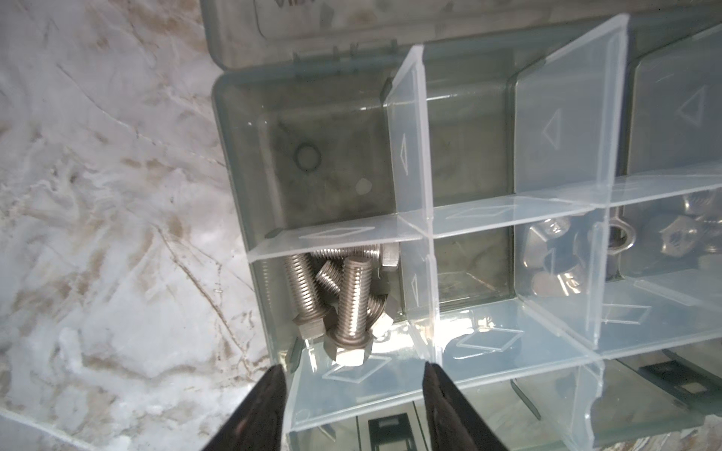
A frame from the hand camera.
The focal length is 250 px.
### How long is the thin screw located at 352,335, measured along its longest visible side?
Roughly 4.6 cm.

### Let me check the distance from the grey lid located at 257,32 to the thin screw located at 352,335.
Roughly 16.0 cm.

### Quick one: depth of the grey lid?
Roughly 13.5 cm.

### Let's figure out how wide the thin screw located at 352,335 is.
Roughly 1.5 cm.

